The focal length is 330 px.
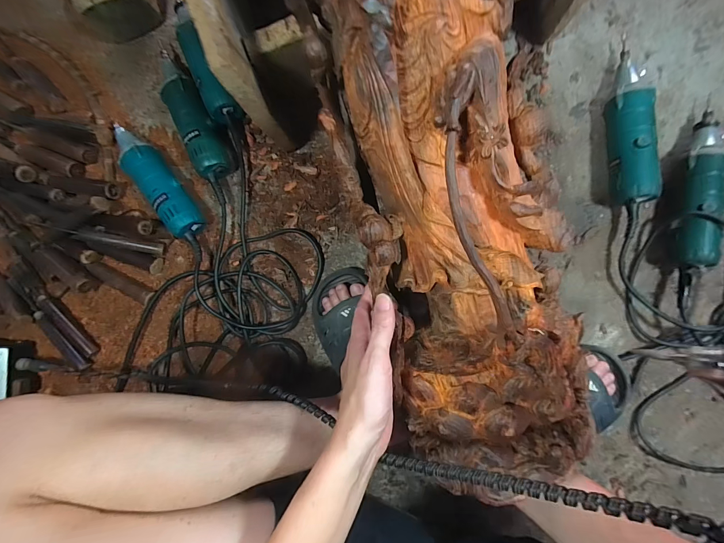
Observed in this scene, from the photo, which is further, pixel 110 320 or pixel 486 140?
pixel 110 320

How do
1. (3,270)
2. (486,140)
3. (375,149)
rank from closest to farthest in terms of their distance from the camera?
(486,140)
(375,149)
(3,270)

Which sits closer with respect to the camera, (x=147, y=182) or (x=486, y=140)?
(x=486, y=140)

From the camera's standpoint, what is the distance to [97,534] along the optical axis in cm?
22.5

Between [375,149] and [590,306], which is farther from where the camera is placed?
[590,306]

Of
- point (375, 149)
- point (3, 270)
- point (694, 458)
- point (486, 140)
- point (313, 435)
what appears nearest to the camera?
point (486, 140)

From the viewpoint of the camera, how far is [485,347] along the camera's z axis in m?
0.31

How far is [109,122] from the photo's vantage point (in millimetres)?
524

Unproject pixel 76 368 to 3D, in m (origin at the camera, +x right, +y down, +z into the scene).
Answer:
(-0.440, 0.149, 0.509)

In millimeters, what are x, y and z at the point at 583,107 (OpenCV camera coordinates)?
(325, -239, 484)

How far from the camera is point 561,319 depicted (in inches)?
13.12

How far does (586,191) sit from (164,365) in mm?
697

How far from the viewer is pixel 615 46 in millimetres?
479

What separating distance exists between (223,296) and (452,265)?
36.1 centimetres

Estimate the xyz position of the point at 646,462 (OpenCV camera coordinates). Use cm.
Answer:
(40.8, 27.5, 47.5)

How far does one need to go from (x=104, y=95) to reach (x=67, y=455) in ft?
1.85

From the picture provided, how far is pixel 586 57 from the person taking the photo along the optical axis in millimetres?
485

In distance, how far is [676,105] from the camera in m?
0.47

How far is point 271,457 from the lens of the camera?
12.08 inches

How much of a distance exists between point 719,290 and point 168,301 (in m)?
0.81

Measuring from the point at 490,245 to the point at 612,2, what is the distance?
0.49m

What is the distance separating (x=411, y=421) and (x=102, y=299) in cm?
50.7

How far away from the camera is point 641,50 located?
478 millimetres
